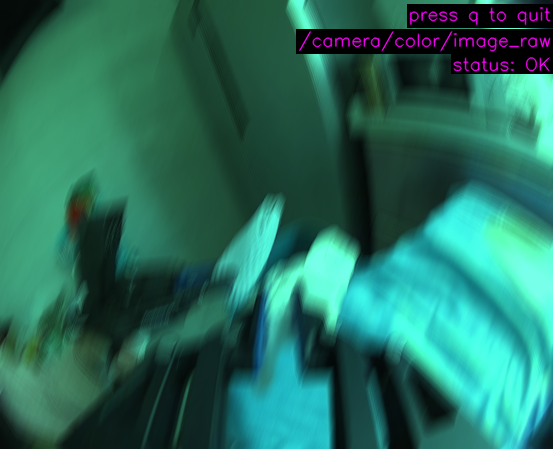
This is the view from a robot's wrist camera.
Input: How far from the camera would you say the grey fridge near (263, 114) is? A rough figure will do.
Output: 71 centimeters
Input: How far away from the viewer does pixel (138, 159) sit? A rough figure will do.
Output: 99 centimeters
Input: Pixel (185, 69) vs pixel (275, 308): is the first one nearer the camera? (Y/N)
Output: N
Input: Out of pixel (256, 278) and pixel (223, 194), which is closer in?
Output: pixel (256, 278)
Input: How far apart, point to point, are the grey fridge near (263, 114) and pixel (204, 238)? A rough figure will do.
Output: 98 centimeters
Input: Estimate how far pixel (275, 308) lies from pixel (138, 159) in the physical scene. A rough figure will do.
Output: 131 centimeters
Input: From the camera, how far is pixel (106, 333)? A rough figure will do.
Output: 11 centimeters
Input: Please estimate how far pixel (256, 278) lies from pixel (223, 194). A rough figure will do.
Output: 129 centimeters
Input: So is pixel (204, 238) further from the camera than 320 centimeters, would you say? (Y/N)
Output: N
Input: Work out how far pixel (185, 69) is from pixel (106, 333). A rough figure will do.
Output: 146 centimeters
